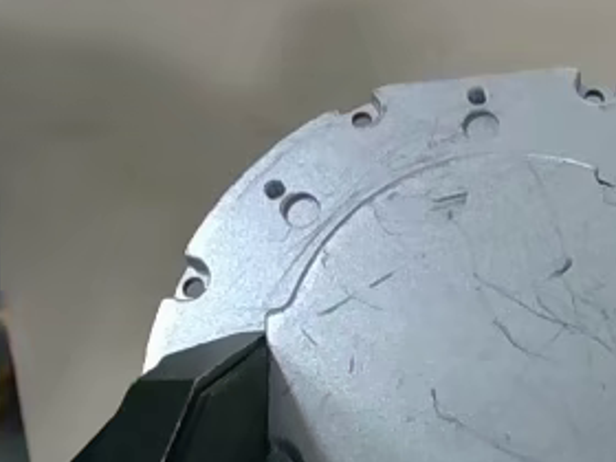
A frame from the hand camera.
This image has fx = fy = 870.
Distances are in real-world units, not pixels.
Query: Measure the straight-line distance from point (460,51) to point (254,410). Tell me briefly.
Result: They're about 125 millimetres apart.
Query: i need the depth for point (262,100)
Tell me briefly.
Result: Roughly 200 millimetres.
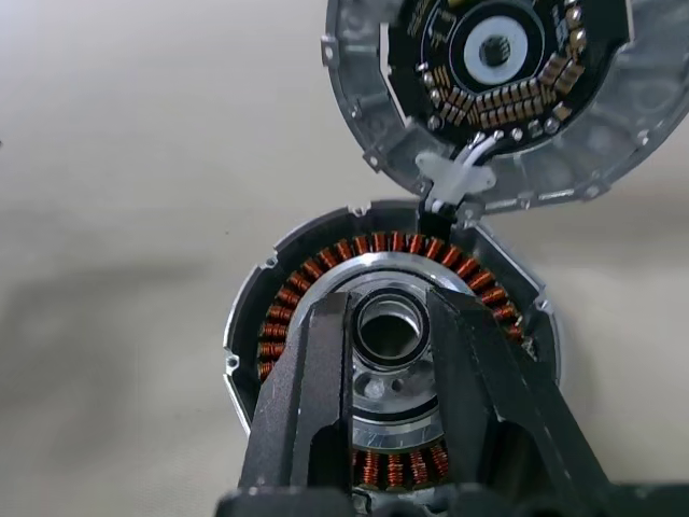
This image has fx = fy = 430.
Query: Measure the straight-line distance from point (605,131) to point (48,337). Tell me briefly.
Result: They're about 204 millimetres apart.
Query: i need the depth for point (481,407)
Tell me briefly.
Result: Roughly 64 millimetres.
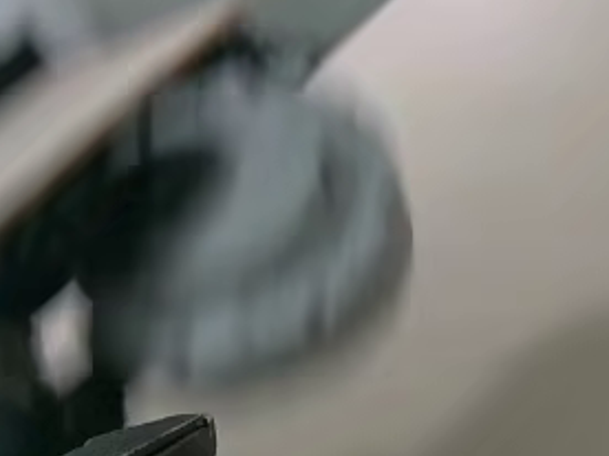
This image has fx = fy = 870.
Query: Measure the straight-line distance from point (78,205) to point (12,252). Tell me briefly.
Result: They're about 18 millimetres apart.
Query: i need the depth for point (230,148)
Tell me briefly.
Result: Roughly 211 millimetres.
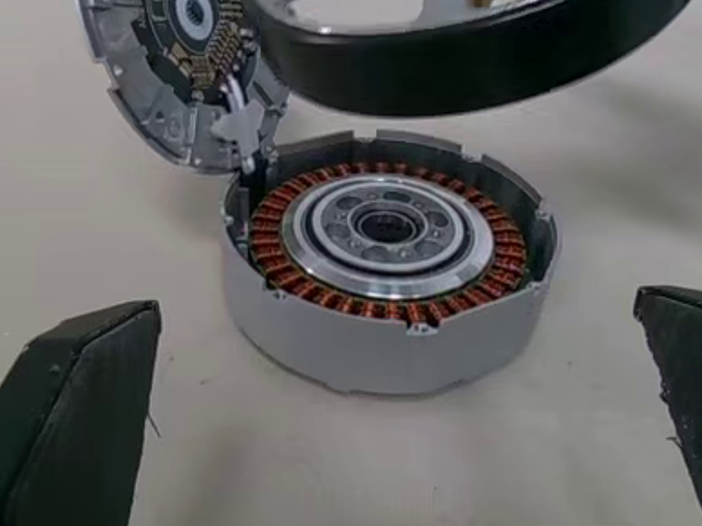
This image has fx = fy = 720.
Query: Measure the straight-line distance from point (183,463) to point (250,299). Tell me briefly.
Result: They're about 39 millimetres apart.
Query: i need the depth for point (417,263)
Tell me briefly.
Result: Roughly 166 millimetres.
